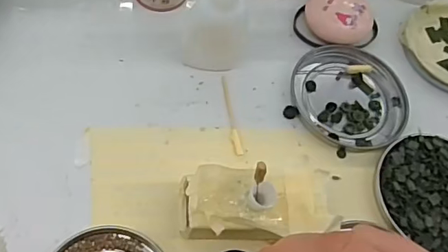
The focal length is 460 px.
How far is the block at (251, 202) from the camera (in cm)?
26.8
